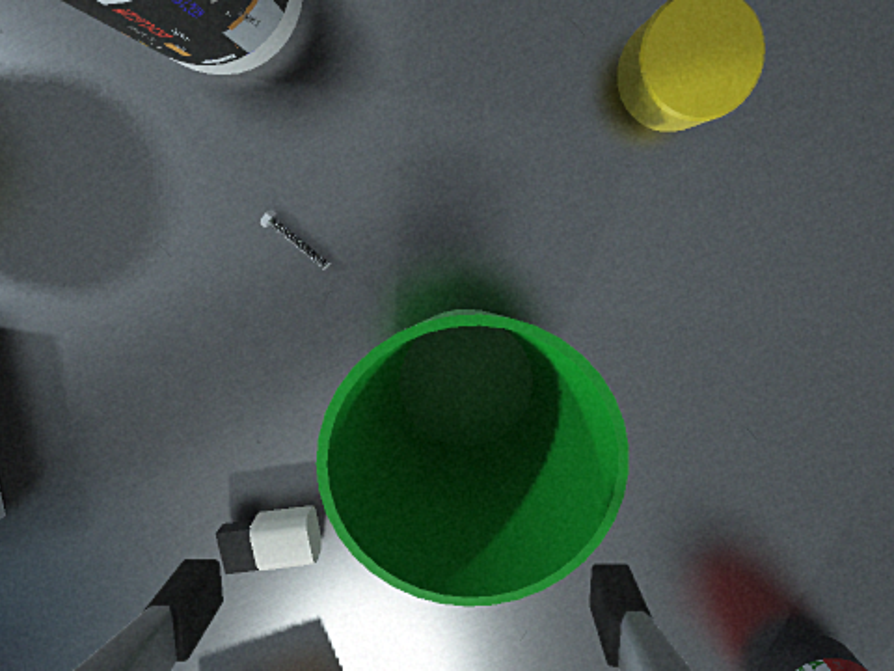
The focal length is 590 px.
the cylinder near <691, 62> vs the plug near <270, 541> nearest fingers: The plug.
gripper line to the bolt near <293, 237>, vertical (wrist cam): Up by 2.1 inches.
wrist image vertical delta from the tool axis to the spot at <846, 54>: Up by 4.7 inches.
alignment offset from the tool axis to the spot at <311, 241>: Left by 2.0 inches, then up by 2.0 inches.
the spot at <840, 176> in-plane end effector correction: Right by 6.2 inches, then up by 3.0 inches.
